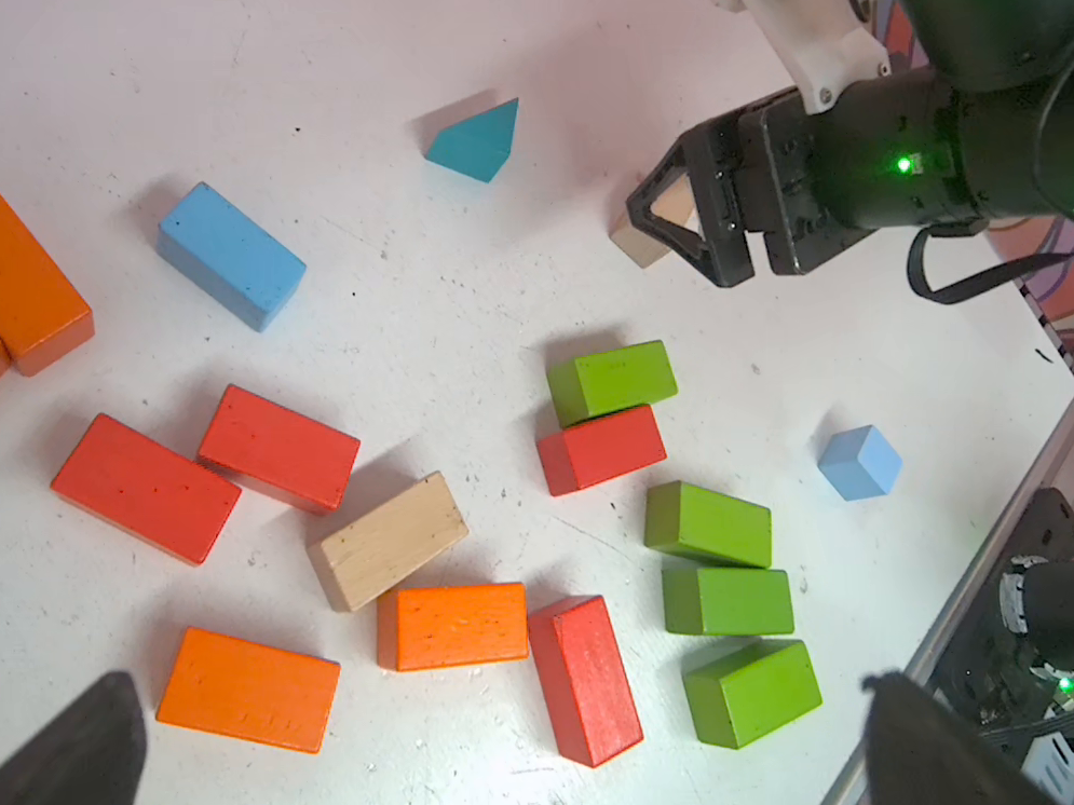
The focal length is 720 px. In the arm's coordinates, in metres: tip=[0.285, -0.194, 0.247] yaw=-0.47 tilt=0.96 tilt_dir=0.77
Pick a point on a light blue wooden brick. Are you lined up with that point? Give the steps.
Light blue wooden brick: at (219, 248)
Going straight down, the gripper lands at: (254, 670)
Error right in the image ≈ -0.035 m
Error up in the image ≈ 0.156 m
Image right, in the arm's axes = (cos(yaw), sin(yaw)) = (cos(-0.47), sin(-0.47)) = (0.892, -0.453)
Image up, in the arm's axes = (-sin(yaw), cos(yaw)) = (0.453, 0.892)
Move = error right × image right + error up × image up = -0.035 × (0.892, -0.453) + 0.156 × (0.453, 0.892) = (0.039, 0.155) m
New position = tip + move = (0.285, -0.194) + (0.039, 0.155) = (0.324, -0.039) m
Length of the move = √(0.039² + 0.155²) = 0.160 m
Lined up (within 0.02 m)? 0.160 ≥ 0.02, so no
